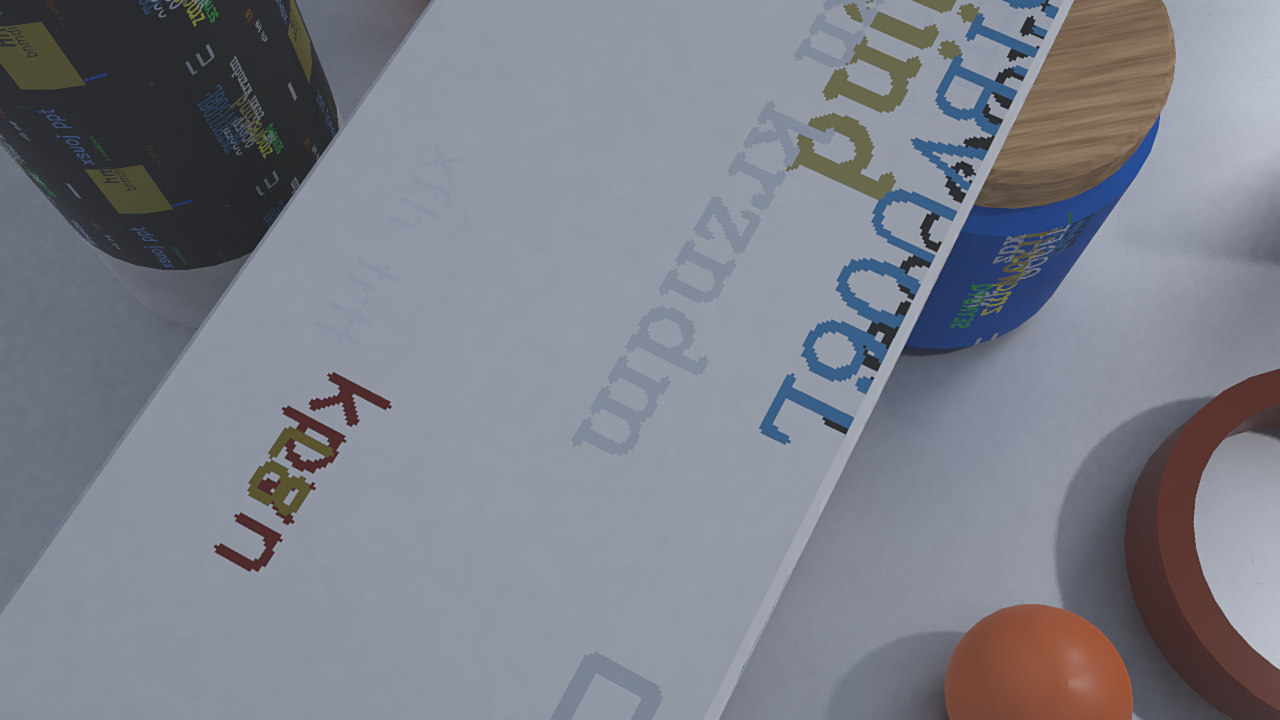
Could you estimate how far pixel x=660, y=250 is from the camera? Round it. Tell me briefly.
13 centimetres from the camera.
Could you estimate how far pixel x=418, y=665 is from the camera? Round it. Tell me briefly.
11 centimetres from the camera.
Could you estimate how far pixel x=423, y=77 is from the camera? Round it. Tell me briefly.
13 centimetres from the camera.
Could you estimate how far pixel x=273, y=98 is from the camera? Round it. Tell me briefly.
30 centimetres from the camera.
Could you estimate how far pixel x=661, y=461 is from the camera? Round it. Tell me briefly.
12 centimetres from the camera.
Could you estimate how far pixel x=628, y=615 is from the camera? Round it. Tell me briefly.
11 centimetres from the camera.
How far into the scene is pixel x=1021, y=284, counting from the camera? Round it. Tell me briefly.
The depth is 33 centimetres.
